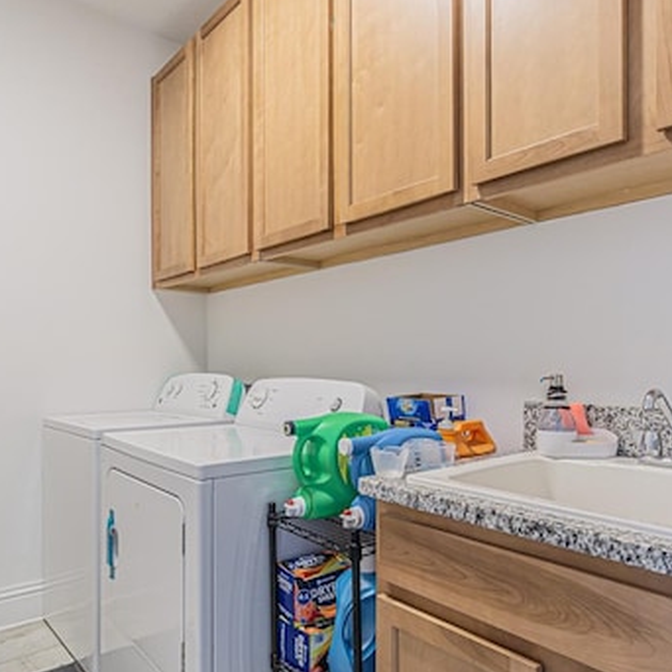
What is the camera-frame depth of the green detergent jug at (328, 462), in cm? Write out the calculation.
Edge pixels: (337, 410), (337, 516)
Actual span parallel to the image plane ≈ 26.4 cm
Span in the image = 516 − 410 = 106 px
Focal length ≈ 560 px
Distance from the camera = focal length × actual span ÷ span in the image = 560 × 26.4 ÷ 106 = 139.5 cm
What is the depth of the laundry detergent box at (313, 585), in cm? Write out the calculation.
Edge pixels: (312, 553), (312, 626)
Actual span parallel to the image plane ≈ 18.5 cm
Span in the image = 626 − 553 = 73 px
Distance from the camera = focal length × actual span ÷ span in the image = 560 × 18.5 ÷ 73 = 141.9 cm
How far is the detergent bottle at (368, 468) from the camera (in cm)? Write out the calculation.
Edge pixels: (373, 433), (373, 529)
Actual span parallel to the image plane ≈ 22.0 cm
Span in the image = 529 − 433 = 96 px
Distance from the camera = focal length × actual span ÷ span in the image = 560 × 22.0 ÷ 96 = 128.3 cm
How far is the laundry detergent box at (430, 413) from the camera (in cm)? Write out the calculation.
Edge pixels: (385, 411), (466, 411)
Actual span parallel to the image plane ≈ 24.0 cm
Span in the image = 466 − 385 = 81 px
Distance from the camera = focal length × actual span ÷ span in the image = 560 × 24.0 ÷ 81 = 165.9 cm
